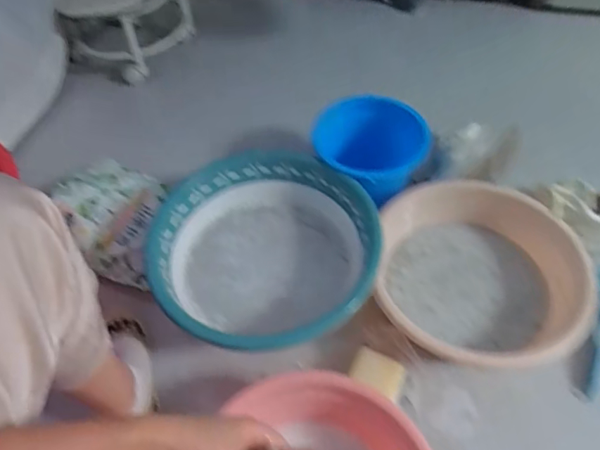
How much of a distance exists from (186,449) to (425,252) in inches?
22.86

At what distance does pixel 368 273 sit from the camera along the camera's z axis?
74.3 centimetres

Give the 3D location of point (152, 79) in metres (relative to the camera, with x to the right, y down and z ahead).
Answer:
(-0.380, -0.375, 1.243)

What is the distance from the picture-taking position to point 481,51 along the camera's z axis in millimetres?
1411

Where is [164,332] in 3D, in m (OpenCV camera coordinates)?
(-0.232, 0.184, 0.828)

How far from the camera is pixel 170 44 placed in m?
1.218

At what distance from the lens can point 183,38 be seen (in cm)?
121.0

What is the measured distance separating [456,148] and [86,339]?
73.3cm

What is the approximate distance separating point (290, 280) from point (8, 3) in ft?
2.666

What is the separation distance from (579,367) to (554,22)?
3.141 feet

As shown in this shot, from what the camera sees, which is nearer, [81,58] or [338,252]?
[338,252]

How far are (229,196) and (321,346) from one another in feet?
1.038

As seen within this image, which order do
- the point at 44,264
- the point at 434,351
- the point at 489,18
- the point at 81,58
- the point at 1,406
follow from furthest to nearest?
1. the point at 489,18
2. the point at 81,58
3. the point at 434,351
4. the point at 44,264
5. the point at 1,406

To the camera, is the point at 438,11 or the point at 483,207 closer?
the point at 483,207

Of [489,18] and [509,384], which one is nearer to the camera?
[509,384]

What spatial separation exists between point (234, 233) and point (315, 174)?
178 millimetres

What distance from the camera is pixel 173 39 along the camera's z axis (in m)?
1.210

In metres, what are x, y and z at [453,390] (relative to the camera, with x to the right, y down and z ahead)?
(0.227, 0.246, 0.739)

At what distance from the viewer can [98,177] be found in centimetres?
93.8

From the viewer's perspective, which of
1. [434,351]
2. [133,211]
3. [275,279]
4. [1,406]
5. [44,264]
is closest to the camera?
[1,406]

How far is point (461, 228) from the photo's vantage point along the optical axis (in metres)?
0.854

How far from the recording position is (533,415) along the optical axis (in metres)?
0.721

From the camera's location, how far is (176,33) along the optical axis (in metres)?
1.194
